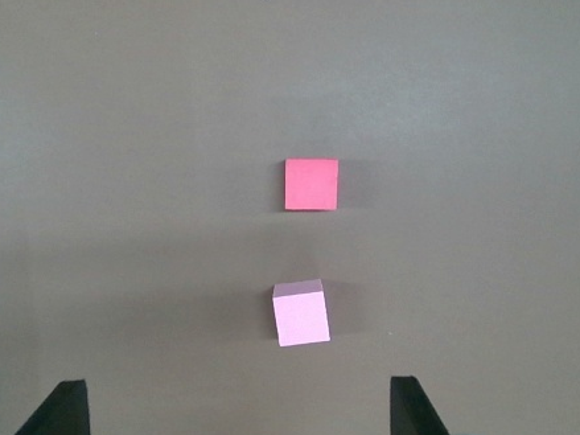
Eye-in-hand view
true distance the red block @ [311, 183] to the spot at [525, 384] = 38.5 centimeters
the red block @ [311, 183] z distance from camera = 58.8 centimeters
camera range to the spot at [504, 364] = 66.8 centimeters
camera range to the spot at [544, 253] = 65.0 centimeters
3D dist the spot at [44, 102] to the spot at [544, 253] = 66.6 centimeters
Distance (the spot at [135, 48], the spot at [226, 119]) = 14.7 centimeters
the spot at [44, 102] depth (from camera) = 64.5 centimeters
depth reading for the spot at [525, 384] = 67.0 centimeters
